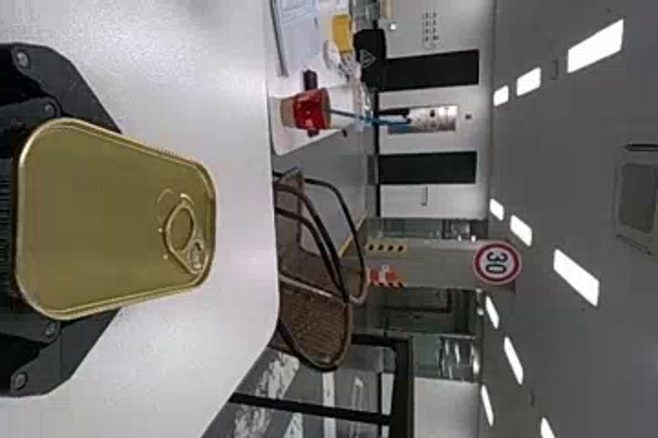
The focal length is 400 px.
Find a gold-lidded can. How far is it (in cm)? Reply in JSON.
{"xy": [114, 223], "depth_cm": 13.2}
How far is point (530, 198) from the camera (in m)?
5.79
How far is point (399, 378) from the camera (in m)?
1.16
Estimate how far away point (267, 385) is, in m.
2.65
